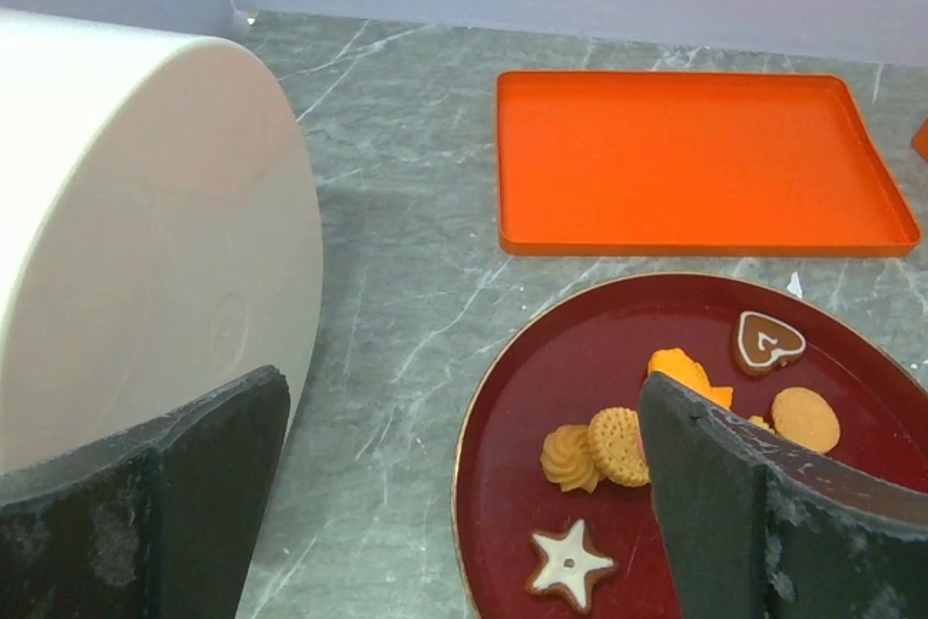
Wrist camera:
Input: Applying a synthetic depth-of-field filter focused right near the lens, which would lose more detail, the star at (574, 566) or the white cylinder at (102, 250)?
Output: the star
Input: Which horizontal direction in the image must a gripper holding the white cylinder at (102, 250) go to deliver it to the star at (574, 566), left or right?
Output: right
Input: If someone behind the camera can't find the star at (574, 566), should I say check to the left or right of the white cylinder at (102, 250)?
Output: right
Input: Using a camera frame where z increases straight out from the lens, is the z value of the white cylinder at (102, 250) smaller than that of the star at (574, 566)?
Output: yes
